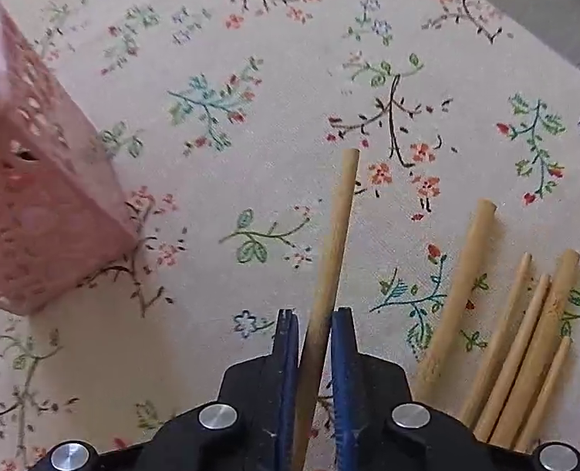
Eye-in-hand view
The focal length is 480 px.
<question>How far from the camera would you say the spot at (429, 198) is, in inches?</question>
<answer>Approx. 7.2 inches.</answer>
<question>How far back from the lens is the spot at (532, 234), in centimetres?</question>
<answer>Approx. 17.0 centimetres.</answer>
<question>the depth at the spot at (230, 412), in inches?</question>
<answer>Approx. 3.3 inches.</answer>
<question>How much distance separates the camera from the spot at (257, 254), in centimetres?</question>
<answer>Approx. 18.2 centimetres.</answer>
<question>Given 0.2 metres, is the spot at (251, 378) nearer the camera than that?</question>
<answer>Yes.</answer>
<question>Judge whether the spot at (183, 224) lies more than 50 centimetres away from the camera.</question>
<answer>No.</answer>
